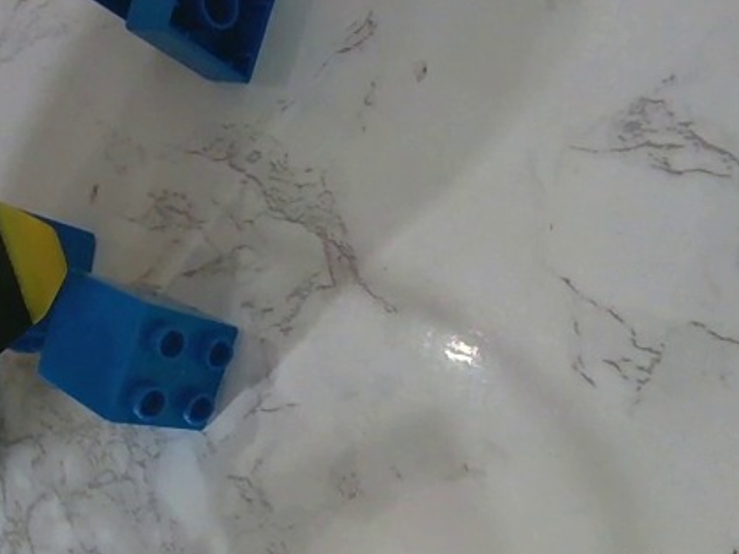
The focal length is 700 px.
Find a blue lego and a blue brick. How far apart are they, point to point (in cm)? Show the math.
Blue lego: pixel (143, 359), depth: about 17.7 cm
Blue brick: pixel (203, 4), depth: about 19.0 cm
Gap in the image plane: about 9.9 cm
Depth gap = 19.0 - 17.7 = 1.3 cm
Total distance = sqrt(gap in the image plane^2 + depth gap^2) = sqrt(9.9^2 + 1.3^2) = 10.0 cm
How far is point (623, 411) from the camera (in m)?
0.14
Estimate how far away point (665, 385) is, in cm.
13.1
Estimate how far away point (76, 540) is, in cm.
22.6
